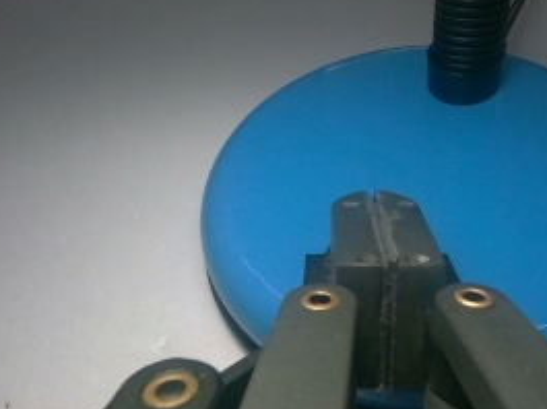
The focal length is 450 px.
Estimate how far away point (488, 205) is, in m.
0.122
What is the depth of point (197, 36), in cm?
25.4
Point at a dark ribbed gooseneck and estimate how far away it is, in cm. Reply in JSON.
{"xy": [471, 21], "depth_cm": 12.9}
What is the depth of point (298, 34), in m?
0.243
